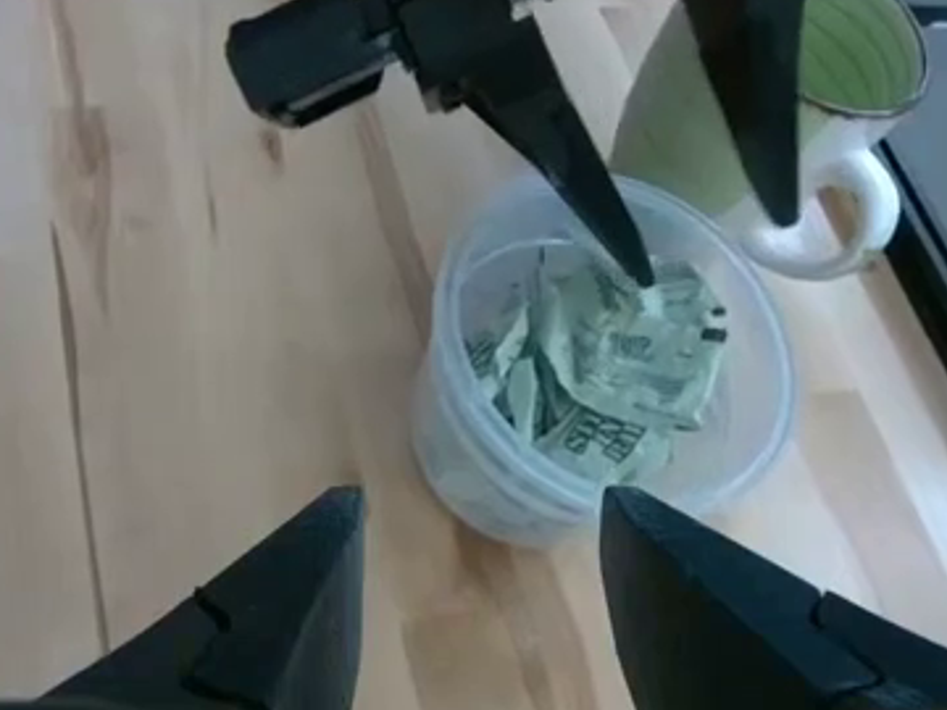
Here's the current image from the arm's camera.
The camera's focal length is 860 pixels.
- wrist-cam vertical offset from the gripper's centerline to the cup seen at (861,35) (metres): 0.067 up
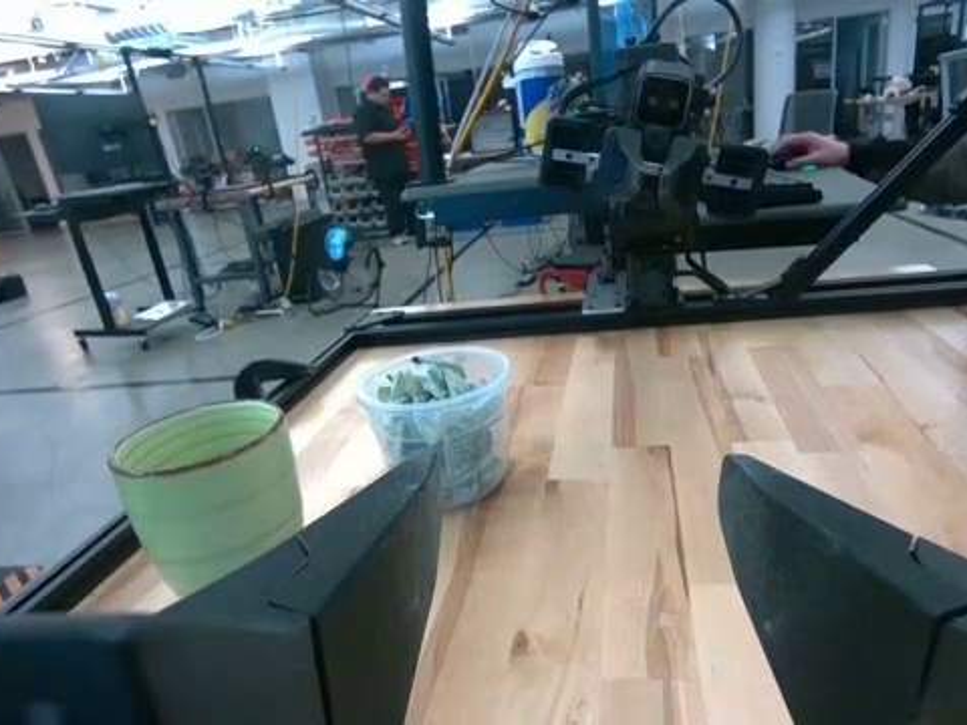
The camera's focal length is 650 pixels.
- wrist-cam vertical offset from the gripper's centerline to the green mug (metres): 0.119 down
